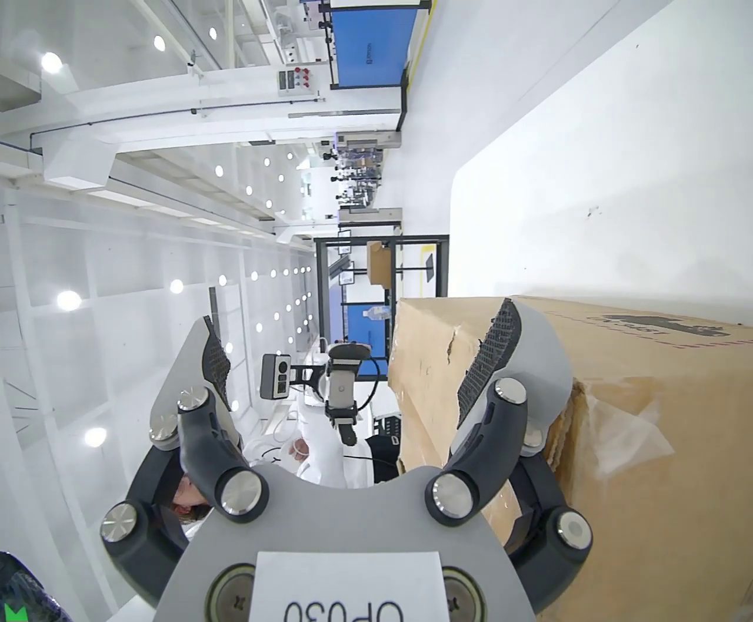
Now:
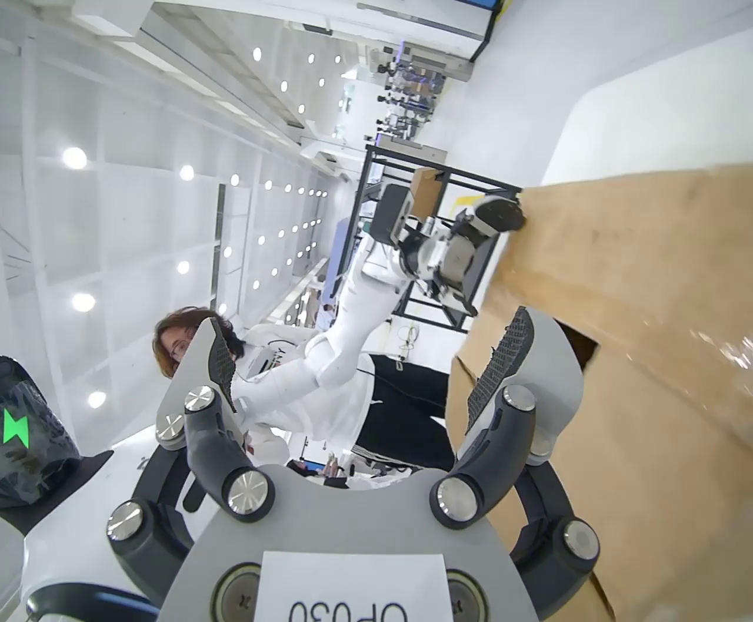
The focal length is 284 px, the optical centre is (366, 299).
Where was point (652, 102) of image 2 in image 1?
[500, 176]
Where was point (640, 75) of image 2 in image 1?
[488, 151]
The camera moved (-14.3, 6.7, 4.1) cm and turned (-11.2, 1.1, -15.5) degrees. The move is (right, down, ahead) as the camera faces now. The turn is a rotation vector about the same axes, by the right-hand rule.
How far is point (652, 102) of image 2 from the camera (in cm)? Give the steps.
Match in image 1: (500, 176)
Lens distortion: too large to triangulate
Depth: about 33.2 cm
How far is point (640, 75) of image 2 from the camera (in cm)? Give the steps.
Match in image 1: (488, 151)
Lens distortion: too large to triangulate
Depth: about 35.4 cm
